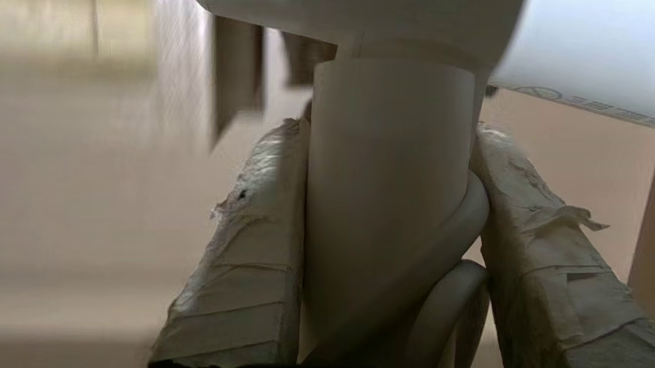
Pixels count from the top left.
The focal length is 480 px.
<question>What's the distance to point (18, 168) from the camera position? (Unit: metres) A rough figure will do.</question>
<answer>0.25 metres.</answer>
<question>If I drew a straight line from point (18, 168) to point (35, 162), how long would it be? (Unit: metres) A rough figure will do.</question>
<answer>0.01 metres.</answer>
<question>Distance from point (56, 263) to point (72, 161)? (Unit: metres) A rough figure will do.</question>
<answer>0.06 metres.</answer>
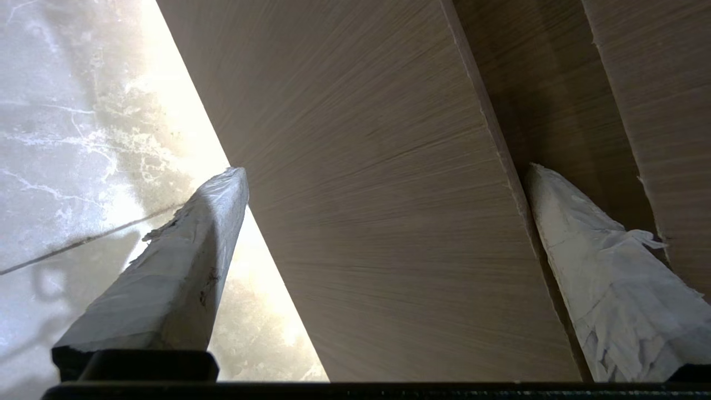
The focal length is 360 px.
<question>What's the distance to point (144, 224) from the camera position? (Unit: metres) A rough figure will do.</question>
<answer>0.45 metres.</answer>
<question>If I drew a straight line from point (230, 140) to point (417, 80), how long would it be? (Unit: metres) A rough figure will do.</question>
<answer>0.21 metres.</answer>
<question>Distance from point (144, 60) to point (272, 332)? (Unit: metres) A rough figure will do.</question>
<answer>0.40 metres.</answer>
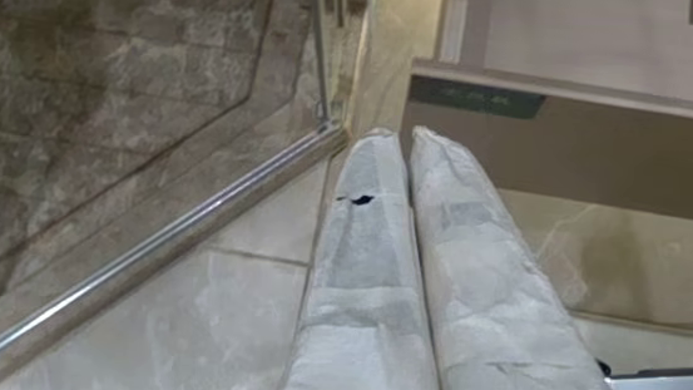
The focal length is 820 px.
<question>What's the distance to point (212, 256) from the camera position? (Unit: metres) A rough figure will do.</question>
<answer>0.89 metres.</answer>
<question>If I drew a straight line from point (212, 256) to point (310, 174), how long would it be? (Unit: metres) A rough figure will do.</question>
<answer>0.14 metres.</answer>
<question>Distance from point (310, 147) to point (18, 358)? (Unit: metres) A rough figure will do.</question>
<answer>0.38 metres.</answer>
